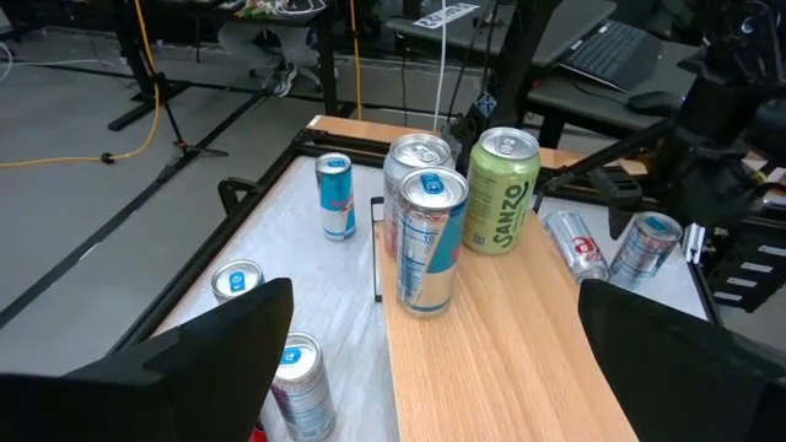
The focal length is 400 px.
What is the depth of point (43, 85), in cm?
297.2
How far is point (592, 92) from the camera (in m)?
0.930
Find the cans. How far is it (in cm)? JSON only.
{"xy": [428, 240], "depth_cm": 30.5}
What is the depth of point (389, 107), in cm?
272.3
